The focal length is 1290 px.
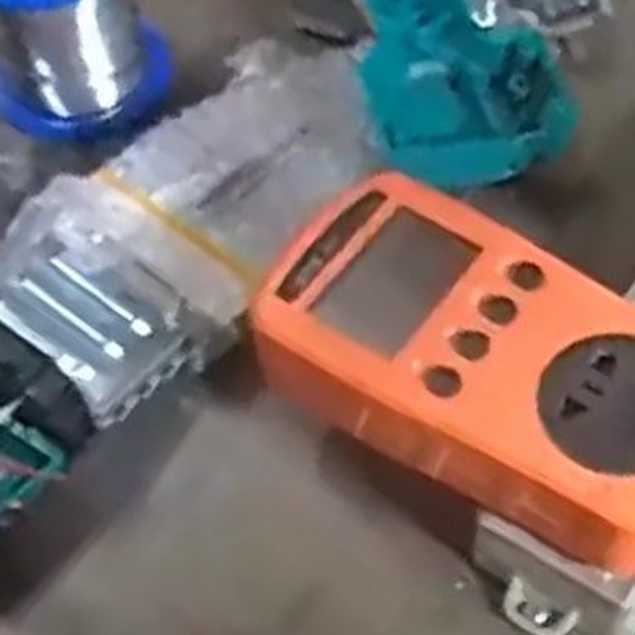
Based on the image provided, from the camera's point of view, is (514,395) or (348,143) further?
(348,143)

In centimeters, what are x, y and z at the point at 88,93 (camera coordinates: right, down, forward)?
(-7.8, -7.7, 46.4)

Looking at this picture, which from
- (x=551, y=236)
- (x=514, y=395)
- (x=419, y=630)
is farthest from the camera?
(x=551, y=236)

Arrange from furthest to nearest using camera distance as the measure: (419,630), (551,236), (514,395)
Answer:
(551,236) → (419,630) → (514,395)

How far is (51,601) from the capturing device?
0.370 meters

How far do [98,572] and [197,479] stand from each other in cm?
3.8

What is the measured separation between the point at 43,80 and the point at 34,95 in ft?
0.035

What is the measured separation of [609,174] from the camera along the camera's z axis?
448 mm

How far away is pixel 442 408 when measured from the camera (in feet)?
1.058

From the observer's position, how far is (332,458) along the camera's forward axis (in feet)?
1.285

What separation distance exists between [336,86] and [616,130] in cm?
10.2

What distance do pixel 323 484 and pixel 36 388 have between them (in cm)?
8.6

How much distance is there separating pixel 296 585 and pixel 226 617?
2.1cm

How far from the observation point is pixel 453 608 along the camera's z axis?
35.8 cm

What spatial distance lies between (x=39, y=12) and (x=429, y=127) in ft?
0.425

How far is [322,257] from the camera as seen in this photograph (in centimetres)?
35.0

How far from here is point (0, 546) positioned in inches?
14.47

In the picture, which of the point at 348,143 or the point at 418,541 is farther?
the point at 348,143

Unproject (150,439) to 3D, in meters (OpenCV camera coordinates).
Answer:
(-0.049, 0.036, 0.390)

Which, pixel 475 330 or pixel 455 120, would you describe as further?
pixel 455 120

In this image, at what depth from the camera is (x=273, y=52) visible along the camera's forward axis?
46.2cm

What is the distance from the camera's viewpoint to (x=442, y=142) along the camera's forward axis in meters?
0.430

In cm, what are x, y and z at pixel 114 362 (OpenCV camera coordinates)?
(-5.6, 1.3, 37.5)
